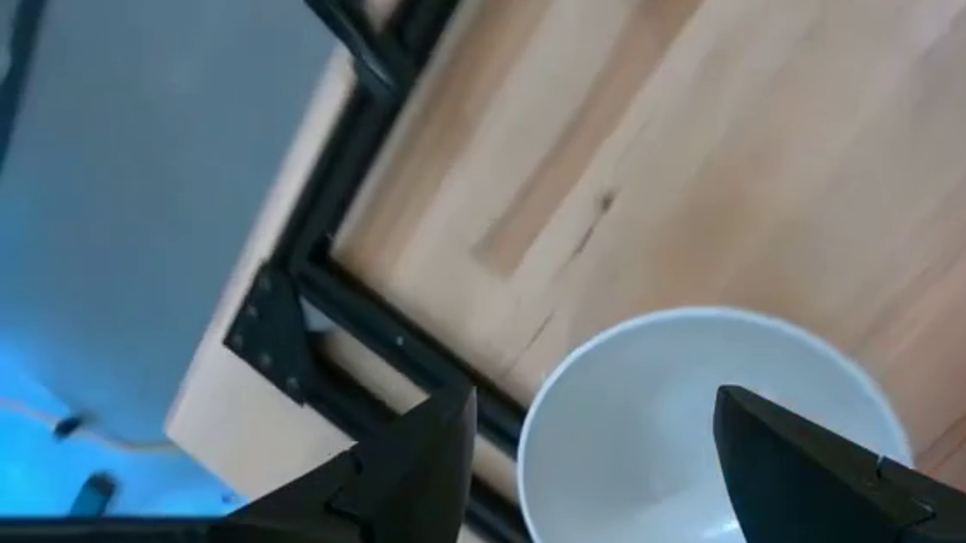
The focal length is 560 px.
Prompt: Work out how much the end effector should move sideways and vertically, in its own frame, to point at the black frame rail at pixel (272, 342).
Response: left: 171 millimeters, then down: 67 millimeters

